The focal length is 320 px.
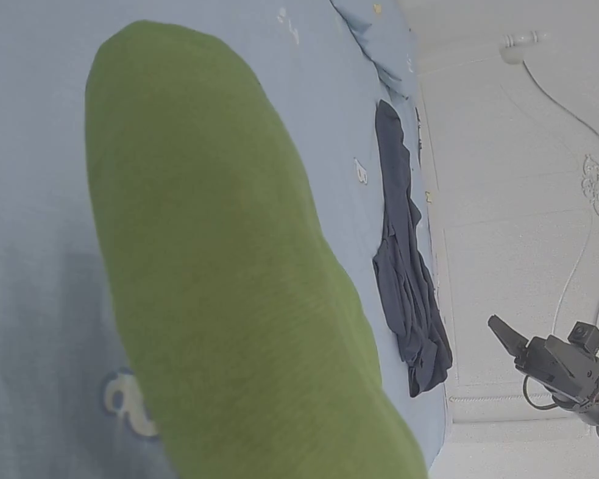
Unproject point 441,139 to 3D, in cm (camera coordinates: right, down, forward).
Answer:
(47.8, -37.1, 104.5)

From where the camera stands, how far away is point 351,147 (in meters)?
0.48

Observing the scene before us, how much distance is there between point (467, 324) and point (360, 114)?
2.162ft

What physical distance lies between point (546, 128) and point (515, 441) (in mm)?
999

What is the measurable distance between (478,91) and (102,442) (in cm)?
132.9

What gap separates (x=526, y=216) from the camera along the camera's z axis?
31.88 inches

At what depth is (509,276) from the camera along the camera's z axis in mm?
789

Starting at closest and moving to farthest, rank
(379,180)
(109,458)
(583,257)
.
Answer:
(109,458) < (379,180) < (583,257)

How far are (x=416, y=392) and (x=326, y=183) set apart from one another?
0.41m

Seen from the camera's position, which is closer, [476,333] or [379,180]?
[379,180]

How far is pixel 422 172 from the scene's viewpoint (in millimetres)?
1049

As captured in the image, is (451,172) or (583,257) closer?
(583,257)

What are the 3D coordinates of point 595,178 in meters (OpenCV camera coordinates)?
(0.867, -0.243, 0.714)

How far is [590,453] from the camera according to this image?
48.5 centimetres

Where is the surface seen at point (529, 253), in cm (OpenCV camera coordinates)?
(66.1, 1.2, 77.1)

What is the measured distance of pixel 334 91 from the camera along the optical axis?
1.514 ft

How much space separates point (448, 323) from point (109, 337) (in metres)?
0.91

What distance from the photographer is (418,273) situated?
0.59 m

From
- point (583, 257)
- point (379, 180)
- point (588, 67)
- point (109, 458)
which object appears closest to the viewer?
point (109, 458)

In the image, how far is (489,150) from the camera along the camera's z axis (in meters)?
0.94

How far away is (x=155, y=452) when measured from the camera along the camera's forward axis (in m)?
0.14

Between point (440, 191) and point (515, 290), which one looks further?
point (440, 191)

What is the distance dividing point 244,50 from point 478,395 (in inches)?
37.02
